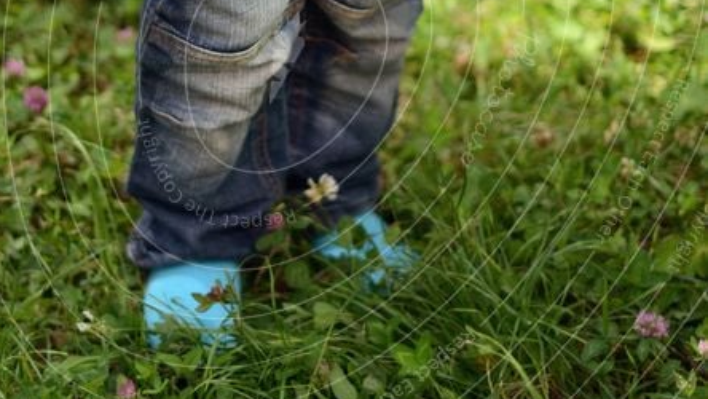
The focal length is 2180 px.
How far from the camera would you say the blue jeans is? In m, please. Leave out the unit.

1.9

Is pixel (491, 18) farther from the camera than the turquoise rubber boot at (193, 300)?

yes

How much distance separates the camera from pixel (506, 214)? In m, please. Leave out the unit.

2.0

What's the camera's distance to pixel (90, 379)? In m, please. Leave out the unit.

1.9

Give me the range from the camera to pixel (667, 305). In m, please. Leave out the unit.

1.9

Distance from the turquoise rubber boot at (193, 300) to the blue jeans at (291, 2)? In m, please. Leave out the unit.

0.3

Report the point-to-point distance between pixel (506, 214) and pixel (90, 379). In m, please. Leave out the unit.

0.4

